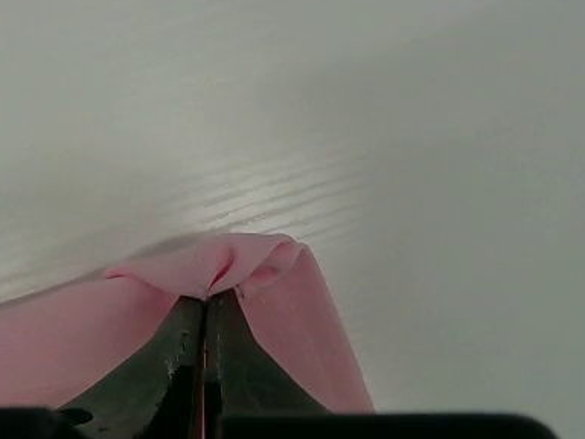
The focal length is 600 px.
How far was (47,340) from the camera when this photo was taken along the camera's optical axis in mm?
169

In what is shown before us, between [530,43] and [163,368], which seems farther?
[530,43]

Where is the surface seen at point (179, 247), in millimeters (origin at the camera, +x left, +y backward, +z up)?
(36, -185, -9)

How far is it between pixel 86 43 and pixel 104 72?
0.035ft

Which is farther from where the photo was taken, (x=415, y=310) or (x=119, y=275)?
(x=415, y=310)

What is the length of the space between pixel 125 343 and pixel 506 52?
0.529ft

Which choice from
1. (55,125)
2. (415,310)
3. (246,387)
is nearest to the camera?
(246,387)

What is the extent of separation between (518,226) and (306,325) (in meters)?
0.083

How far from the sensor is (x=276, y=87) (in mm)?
196

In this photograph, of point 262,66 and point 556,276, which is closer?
point 262,66

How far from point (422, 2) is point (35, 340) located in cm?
16.7

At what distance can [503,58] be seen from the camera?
0.217 m

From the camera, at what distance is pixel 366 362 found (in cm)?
19.8

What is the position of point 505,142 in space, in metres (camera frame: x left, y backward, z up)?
(-0.072, -0.215, 0.026)

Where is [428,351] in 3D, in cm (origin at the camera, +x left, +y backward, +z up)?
(-4.5, -20.4, -4.4)

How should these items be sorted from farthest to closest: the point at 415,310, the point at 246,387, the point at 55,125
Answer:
the point at 415,310
the point at 55,125
the point at 246,387

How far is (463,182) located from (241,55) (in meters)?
0.086

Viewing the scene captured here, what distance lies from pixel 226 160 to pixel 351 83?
50 mm

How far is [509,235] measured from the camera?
0.701 ft

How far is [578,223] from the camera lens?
220 mm

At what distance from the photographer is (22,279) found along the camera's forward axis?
173mm

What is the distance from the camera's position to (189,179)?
0.614 ft

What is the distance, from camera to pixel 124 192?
18.2 cm
